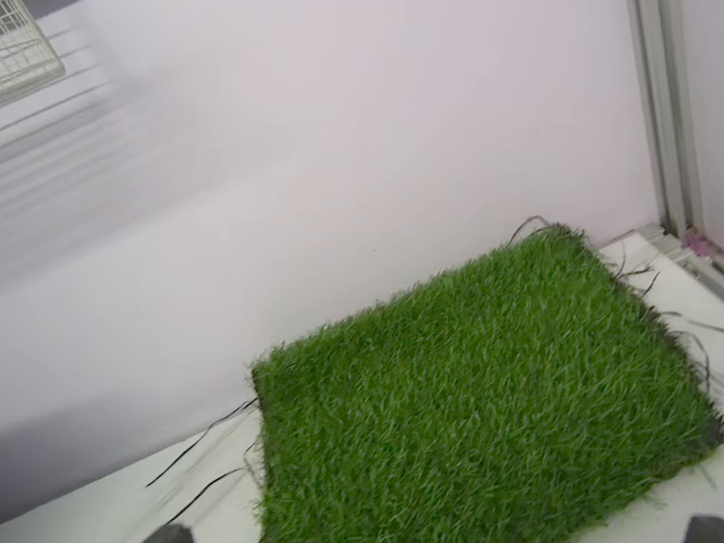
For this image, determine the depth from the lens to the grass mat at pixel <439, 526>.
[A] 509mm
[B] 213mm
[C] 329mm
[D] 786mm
[C] 329mm
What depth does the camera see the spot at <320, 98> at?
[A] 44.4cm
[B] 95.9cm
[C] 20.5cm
[A] 44.4cm
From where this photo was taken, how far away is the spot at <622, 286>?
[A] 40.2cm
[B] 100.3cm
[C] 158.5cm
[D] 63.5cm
[A] 40.2cm
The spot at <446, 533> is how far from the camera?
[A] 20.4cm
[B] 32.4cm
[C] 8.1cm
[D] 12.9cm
[B] 32.4cm
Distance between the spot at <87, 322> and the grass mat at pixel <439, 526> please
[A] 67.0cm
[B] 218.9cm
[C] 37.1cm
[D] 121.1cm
[C] 37.1cm
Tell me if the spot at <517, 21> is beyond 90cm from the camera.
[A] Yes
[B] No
[B] No
